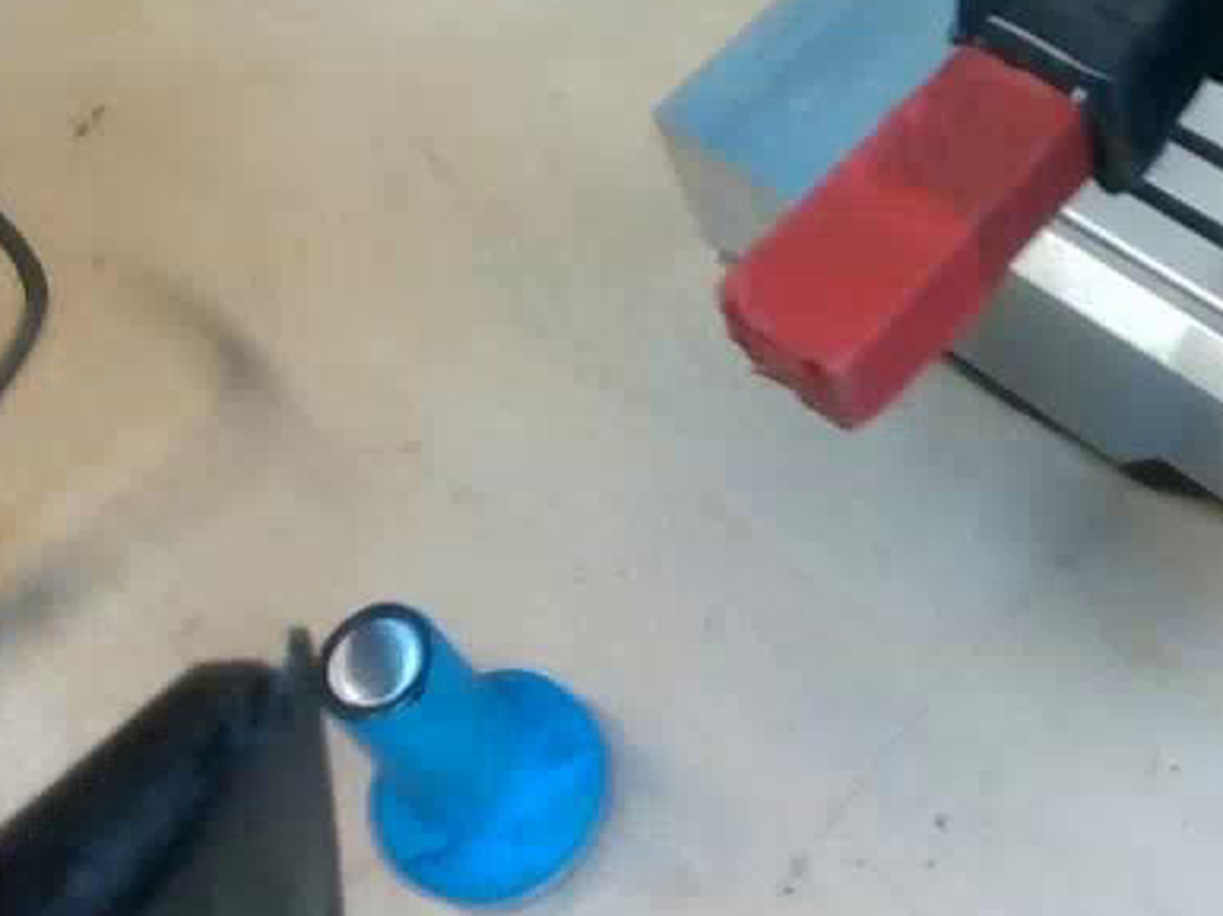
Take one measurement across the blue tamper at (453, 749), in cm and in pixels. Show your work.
Real span ≈ 4.5 cm
Edge pixels: (393, 867), (493, 672)
Apparent span = sqrt((493 - 393)^2 + (867 - 672)^2) = 219 px
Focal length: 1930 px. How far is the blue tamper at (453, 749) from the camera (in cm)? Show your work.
Depth = focal length * real span / apparent span = 1930 * 4.5 / 219 = 39.7 cm
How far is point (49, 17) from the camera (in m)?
0.59
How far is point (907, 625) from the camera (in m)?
0.42
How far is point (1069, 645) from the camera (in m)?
0.41
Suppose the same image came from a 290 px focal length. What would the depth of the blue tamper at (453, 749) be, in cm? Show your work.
Depth = focal length * real span / apparent span = 290 * 4.5 / 219 = 6.0 cm
